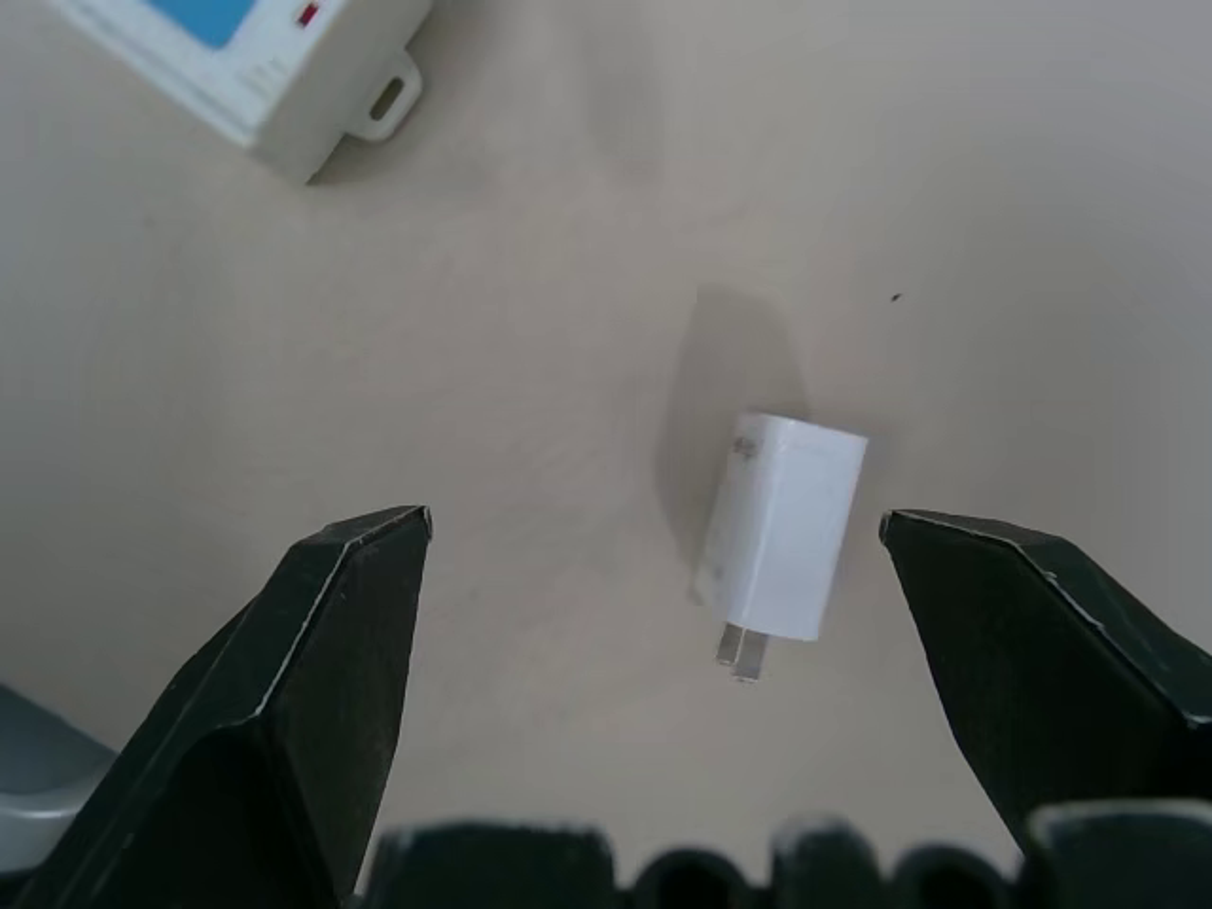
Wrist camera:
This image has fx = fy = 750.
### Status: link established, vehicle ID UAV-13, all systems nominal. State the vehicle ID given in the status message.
The vehicle ID is UAV-13.

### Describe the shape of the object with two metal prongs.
It is a rectangular block.

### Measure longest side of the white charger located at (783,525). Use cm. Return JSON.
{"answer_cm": 6.3}

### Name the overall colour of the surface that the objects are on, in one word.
Beige

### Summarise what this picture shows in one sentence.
A white plug charger lies on a plain beige surface between two dark gripper fingers, with part of a white box with a blue panel at the upper left.

